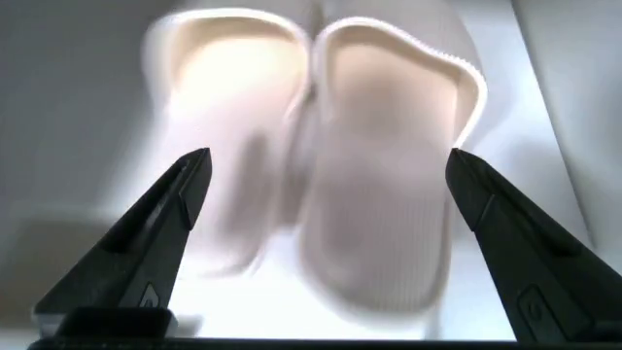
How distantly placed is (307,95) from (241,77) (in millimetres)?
41

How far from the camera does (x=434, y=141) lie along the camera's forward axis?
182 millimetres

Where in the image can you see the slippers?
[321, 175]

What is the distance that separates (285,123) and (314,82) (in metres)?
0.029

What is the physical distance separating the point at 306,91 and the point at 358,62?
3.6 centimetres

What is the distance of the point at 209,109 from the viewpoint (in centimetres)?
18.4

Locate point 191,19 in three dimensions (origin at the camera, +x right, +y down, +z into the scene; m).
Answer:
(-0.065, -0.085, 0.174)

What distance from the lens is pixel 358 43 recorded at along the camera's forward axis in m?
0.186

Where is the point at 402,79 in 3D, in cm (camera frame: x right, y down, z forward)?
(5.5, -5.7, 18.9)

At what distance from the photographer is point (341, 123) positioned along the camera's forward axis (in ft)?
0.603

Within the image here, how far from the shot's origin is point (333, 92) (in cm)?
18.4

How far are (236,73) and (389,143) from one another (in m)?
0.099

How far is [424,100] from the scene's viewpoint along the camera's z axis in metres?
0.187

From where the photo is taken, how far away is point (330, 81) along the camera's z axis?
0.183 m

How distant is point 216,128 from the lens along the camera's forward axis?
18.1 cm
